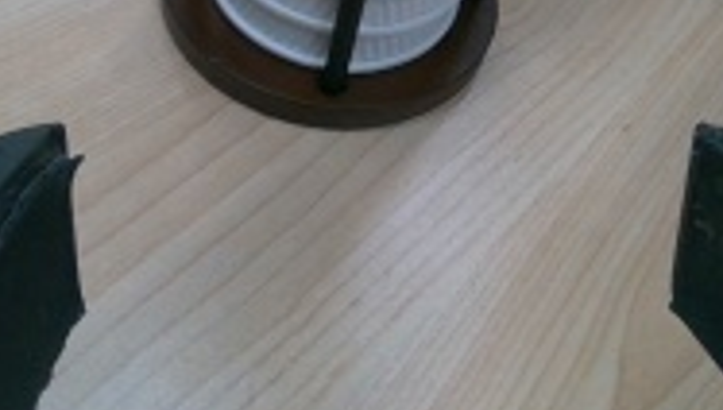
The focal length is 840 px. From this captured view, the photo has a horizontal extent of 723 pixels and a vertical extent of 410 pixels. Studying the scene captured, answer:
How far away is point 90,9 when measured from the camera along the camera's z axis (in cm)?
24.8

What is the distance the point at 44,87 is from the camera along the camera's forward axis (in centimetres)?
23.0

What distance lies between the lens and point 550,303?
22.8 cm

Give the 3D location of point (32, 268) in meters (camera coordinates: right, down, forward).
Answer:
(-0.033, 0.006, 0.083)

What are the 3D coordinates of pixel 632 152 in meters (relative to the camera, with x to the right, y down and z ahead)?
(0.081, -0.016, 0.262)

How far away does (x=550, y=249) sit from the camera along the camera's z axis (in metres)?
0.237

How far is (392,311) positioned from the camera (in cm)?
21.7

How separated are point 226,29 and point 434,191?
7.6 centimetres

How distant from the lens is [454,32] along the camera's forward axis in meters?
0.258

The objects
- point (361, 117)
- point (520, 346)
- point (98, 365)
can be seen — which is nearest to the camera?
point (98, 365)

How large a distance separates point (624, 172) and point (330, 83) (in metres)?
0.093

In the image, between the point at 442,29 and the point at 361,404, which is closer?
the point at 361,404

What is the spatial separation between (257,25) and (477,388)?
0.373ft

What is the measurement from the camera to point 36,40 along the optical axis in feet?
0.779

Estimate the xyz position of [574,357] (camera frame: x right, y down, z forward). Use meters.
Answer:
(0.053, 0.038, 0.221)

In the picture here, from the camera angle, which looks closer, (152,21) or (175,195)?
(175,195)

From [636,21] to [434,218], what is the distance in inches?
4.62

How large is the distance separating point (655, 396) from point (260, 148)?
0.392ft

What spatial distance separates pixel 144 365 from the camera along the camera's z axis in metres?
0.196

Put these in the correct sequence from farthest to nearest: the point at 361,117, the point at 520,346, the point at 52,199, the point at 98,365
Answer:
the point at 361,117, the point at 520,346, the point at 98,365, the point at 52,199

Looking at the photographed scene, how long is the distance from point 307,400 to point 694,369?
3.96 inches

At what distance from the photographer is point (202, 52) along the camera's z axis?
0.773ft

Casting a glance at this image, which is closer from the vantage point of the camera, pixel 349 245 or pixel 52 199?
pixel 52 199
